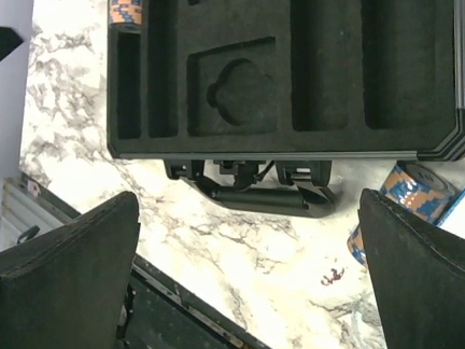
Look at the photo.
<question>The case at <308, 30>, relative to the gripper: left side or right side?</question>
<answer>right</answer>
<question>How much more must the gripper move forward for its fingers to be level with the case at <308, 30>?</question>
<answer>16.8 centimeters</answer>
